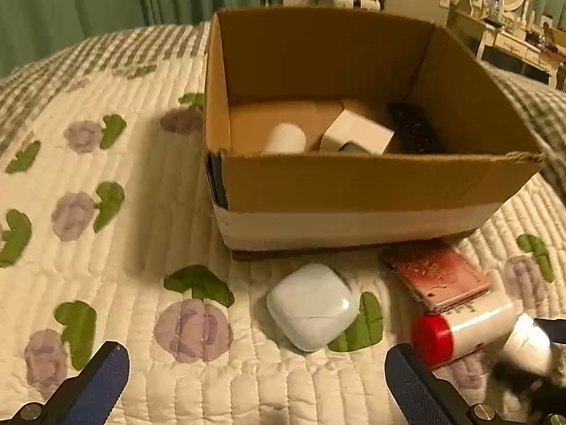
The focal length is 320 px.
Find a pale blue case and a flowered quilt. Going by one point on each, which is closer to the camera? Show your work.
Pale blue case: pixel (312, 306), depth: about 18.4 cm
Flowered quilt: pixel (176, 418), depth: about 15.4 cm
Comparison: 15.4 < 18.4
Closer to the camera: flowered quilt
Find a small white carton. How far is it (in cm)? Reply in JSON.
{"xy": [358, 136], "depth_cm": 24.1}
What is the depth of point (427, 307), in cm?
17.9
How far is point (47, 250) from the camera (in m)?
0.201
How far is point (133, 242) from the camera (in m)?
0.217
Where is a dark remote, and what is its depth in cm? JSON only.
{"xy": [414, 128], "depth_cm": 26.4}
